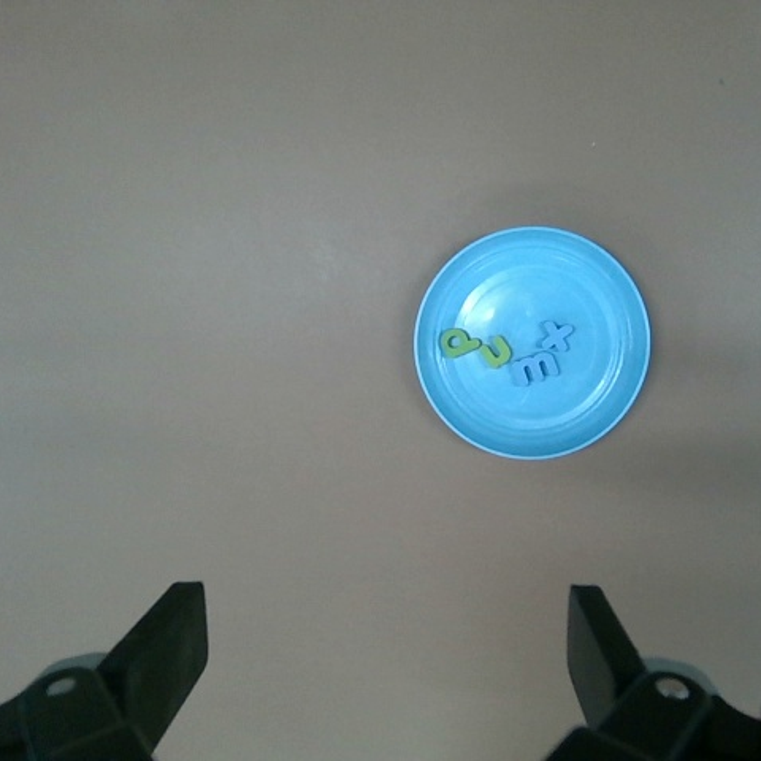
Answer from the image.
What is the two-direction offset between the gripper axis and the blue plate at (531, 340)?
right 4.1 inches, up 2.8 inches
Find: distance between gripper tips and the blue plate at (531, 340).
16.1 inches
